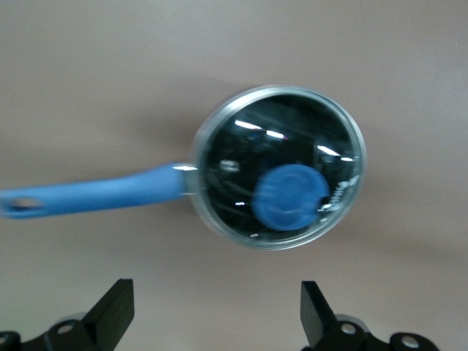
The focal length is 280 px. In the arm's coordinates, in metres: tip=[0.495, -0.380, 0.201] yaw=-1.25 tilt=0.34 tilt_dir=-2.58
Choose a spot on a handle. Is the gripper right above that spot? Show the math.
Handle: at (159, 184)
Where the gripper would land: (214, 188)
Offset right in the picture ≈ -0.051 m
Offset up in the picture ≈ 0.009 m
Picture right, in the arm's axes = (cos(yaw), sin(yaw)) = (cos(-1.25), sin(-1.25)) = (0.315, -0.949)
Picture up, in the arm's axes = (-sin(yaw), cos(yaw)) = (0.949, 0.315)
Move = offset right · picture right + offset up · picture up = -0.051 · (0.315, -0.949) + 0.009 · (0.949, 0.315) = (-0.008, 0.051) m
Target = tip + move = (0.495, -0.380) + (-0.008, 0.051) = (0.487, -0.329) m
Distance to move = √((-0.008)² + 0.051²) = 0.052 m
Lined up (within 0.02 m)? 0.052 ≥ 0.02, so no
